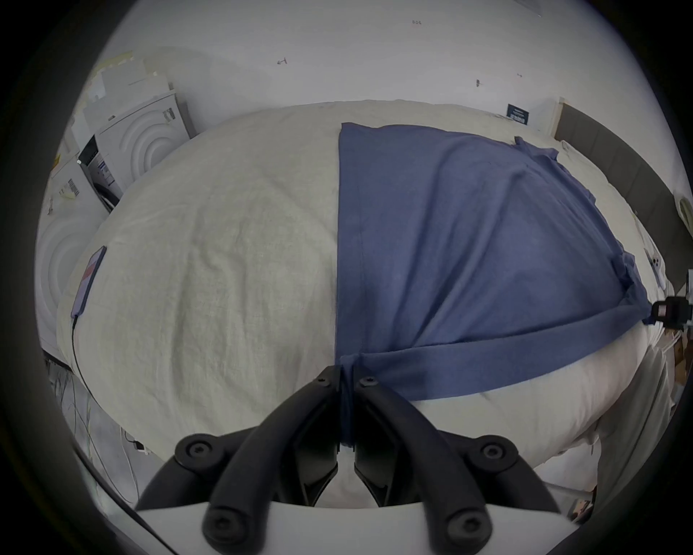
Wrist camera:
Query: Depth estimate for the point at column 318, row 211, please. A rough figure will do.
Result: 8 in
Query: Depth estimate for the point at column 215, row 279, please. A rough figure will do.
Result: 6 in
Query: Depth estimate for the point at column 460, row 416, please. A rough figure will do.
Result: 4 in
Query: Depth estimate for the point at column 469, row 370, please. A rough figure will do.
Result: 4 in
Query: Depth estimate for the point at column 241, row 111, please. A rough figure will do.
Result: 30 in
